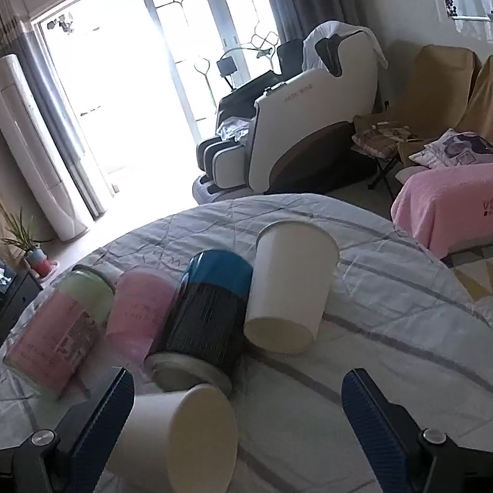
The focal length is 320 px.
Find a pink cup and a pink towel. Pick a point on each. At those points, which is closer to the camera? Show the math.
Pink cup: at (145, 293), depth ≈ 26.5 cm
Pink towel: at (445, 206), depth ≈ 61.5 cm
Compare the depths: 26.5 < 61.5
Closer: pink cup
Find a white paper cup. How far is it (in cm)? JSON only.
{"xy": [177, 443], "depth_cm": 14.1}
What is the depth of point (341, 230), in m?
0.336
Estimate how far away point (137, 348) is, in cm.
25.1
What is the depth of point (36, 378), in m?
0.234
